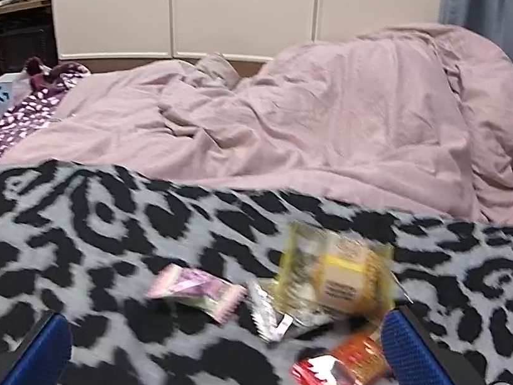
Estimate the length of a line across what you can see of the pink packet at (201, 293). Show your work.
Actual size ≈ 4.8 cm
Endpoints: (157, 277), (236, 306)
Apparent size = √((236 - 157)² + (306 - 277)²) = 84 px
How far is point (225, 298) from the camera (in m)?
0.207
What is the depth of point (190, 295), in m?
0.201
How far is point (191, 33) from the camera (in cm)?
115.4
